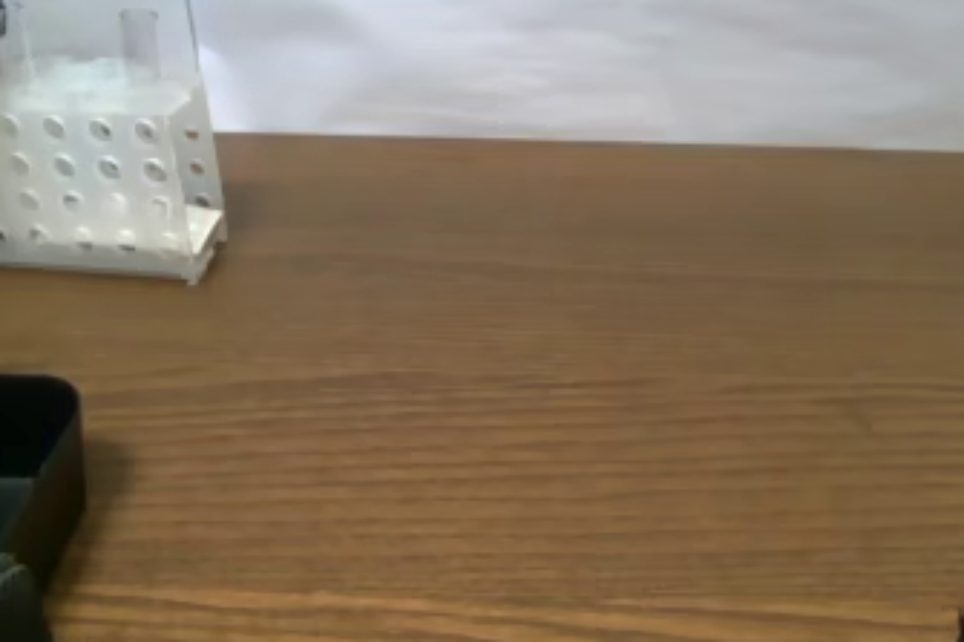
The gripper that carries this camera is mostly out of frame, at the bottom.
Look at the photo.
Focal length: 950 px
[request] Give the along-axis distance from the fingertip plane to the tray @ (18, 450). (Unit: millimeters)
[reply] about 202 mm
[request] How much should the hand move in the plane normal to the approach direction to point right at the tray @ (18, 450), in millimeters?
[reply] 178 mm to the left, 126 mm down
